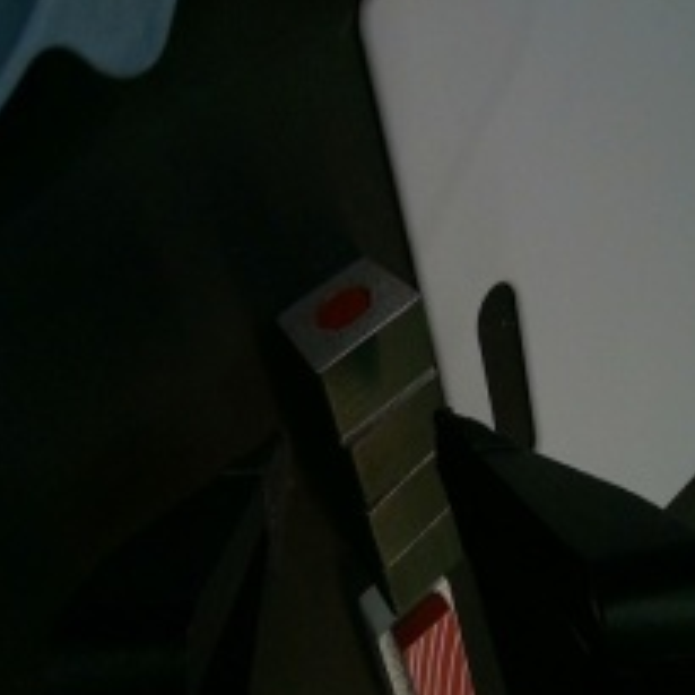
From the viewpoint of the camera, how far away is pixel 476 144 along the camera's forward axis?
0.19 metres

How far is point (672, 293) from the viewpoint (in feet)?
0.86

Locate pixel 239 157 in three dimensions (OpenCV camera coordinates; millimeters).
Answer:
(-33, -44, 165)

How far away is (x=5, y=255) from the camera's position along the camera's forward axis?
0.15 metres

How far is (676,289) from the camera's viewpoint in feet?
0.86

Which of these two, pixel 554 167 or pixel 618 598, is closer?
pixel 618 598

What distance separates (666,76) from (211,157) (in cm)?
18.9

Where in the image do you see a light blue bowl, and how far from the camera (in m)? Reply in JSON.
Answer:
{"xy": [38, 25], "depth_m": 0.101}

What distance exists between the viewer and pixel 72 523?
17.6 centimetres

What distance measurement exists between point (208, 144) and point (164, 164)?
0.54 inches

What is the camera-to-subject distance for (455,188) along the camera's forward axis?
0.643 ft

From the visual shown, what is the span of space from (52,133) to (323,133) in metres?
0.08

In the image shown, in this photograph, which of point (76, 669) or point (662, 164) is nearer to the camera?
point (76, 669)

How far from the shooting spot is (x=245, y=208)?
6.68 inches

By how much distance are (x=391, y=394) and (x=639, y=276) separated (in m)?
0.15

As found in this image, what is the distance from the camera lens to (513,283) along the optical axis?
219 millimetres

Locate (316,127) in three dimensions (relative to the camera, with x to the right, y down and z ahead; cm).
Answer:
(-1.0, -5.3, 17.2)

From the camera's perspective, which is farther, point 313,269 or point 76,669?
point 313,269
